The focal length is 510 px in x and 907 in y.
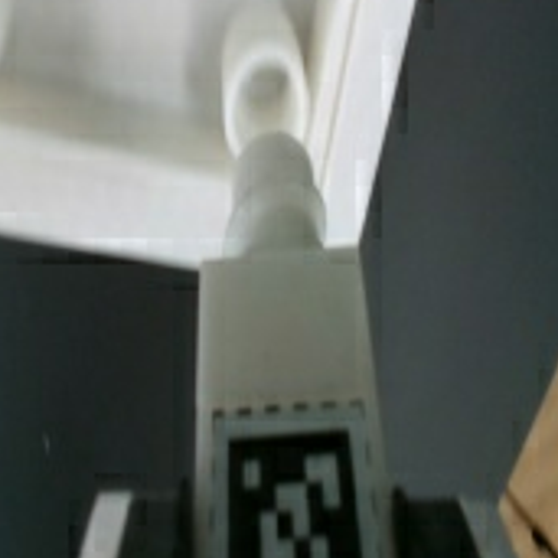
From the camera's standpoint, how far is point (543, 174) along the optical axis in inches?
10.26

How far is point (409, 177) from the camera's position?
25.1 centimetres

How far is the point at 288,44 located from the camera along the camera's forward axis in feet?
0.650

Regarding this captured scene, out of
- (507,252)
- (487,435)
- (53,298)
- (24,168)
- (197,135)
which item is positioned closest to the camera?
(24,168)

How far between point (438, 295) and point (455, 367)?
3.4cm

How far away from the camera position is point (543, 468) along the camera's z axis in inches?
50.21

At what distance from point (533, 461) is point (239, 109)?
49.70 inches

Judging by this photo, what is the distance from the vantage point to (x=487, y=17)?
22.9 centimetres

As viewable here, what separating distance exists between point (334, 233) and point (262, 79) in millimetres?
50

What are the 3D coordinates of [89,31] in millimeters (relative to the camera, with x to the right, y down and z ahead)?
(-76, -56, 204)

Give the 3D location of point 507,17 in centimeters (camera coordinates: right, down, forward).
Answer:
(10.0, -6.4, 23.0)

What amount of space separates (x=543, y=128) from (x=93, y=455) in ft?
0.819

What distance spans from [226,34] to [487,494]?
0.241 m

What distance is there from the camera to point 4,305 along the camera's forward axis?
0.796 feet

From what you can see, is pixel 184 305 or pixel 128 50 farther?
pixel 184 305

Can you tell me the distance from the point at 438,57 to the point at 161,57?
122 millimetres

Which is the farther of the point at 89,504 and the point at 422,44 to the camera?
the point at 89,504

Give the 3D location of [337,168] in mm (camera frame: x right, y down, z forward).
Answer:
(24, -26, 211)

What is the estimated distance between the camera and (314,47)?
21.1cm

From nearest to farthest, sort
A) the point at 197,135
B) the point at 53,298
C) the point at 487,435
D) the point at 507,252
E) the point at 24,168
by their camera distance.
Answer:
the point at 24,168
the point at 197,135
the point at 53,298
the point at 507,252
the point at 487,435

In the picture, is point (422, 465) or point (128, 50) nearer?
point (128, 50)

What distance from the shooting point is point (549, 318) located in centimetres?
29.3

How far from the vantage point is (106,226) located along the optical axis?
0.206 m
